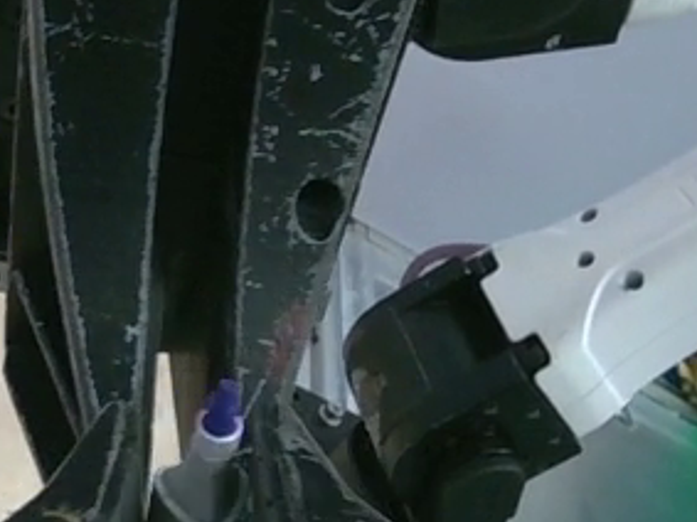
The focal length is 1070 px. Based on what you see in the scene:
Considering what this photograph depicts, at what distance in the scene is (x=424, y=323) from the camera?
1.360ft

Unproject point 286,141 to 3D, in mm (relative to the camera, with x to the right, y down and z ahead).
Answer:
(-10, -17, 157)

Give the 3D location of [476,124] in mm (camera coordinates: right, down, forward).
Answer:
(81, -90, 726)

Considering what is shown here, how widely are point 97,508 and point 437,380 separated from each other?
0.298m

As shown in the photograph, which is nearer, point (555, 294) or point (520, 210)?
point (555, 294)

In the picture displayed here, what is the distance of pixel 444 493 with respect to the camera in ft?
1.281

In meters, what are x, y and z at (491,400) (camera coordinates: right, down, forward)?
(0.049, 0.049, 0.386)

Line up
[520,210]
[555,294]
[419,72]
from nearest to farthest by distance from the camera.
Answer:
1. [555,294]
2. [419,72]
3. [520,210]

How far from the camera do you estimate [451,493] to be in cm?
39.0

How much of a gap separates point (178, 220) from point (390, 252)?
0.606 m

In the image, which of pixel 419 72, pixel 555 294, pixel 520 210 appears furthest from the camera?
pixel 520 210

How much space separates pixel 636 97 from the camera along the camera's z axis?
72.1 cm

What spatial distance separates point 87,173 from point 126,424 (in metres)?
0.039

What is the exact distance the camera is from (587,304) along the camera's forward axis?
0.388m

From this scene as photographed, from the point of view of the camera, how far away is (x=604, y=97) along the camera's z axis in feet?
2.363

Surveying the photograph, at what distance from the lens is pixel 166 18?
0.148 m

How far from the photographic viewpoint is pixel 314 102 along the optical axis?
0.157 metres

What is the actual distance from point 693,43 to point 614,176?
100mm

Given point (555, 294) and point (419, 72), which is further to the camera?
point (419, 72)

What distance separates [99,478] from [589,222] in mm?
319

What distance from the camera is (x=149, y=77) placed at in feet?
0.492
